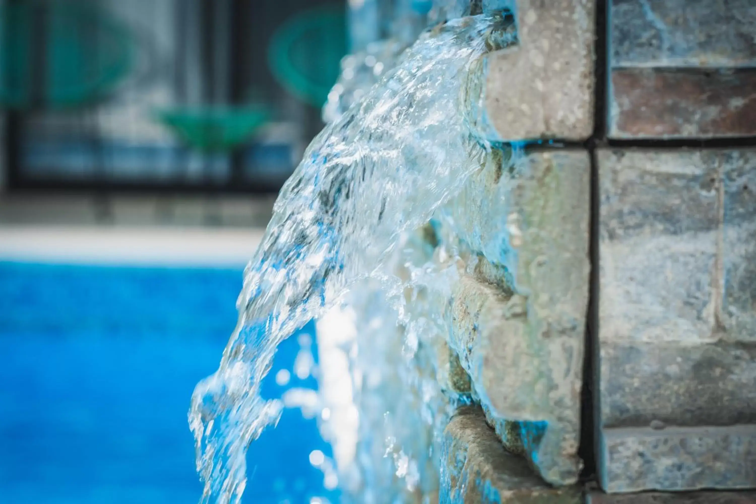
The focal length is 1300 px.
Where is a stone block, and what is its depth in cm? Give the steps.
Position in the image: (528, 301)
Edges: (521, 159), (548, 480)
Apparent size = sqrt((548 - 521)**2 + (480 - 159)**2) = 322 px
Real size ~ 19.0 cm
Distance = focal length * real size / apparent size = 1300 * 19.0 / 322 = 76.7 cm
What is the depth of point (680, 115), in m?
0.758
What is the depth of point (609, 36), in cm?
75.5
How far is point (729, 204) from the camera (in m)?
0.761
